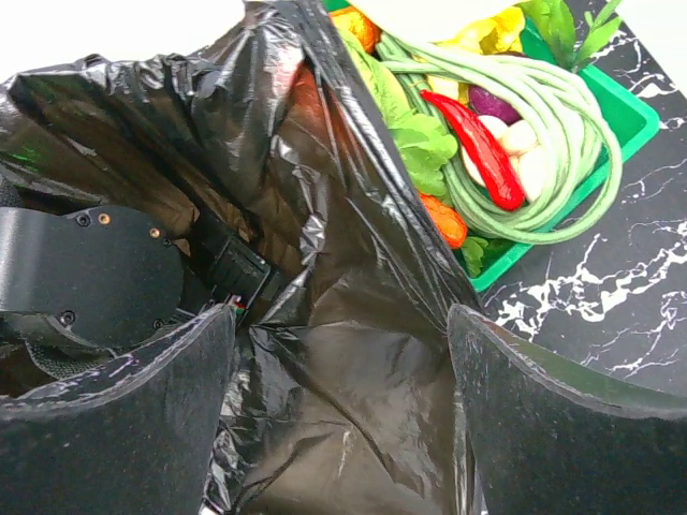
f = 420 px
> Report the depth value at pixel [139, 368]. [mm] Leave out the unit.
89
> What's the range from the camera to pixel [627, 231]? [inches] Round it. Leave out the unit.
17
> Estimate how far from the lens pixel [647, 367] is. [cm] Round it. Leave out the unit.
40
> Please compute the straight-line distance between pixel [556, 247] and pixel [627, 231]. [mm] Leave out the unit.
72
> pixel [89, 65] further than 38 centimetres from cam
no
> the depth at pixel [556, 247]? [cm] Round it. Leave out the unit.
44
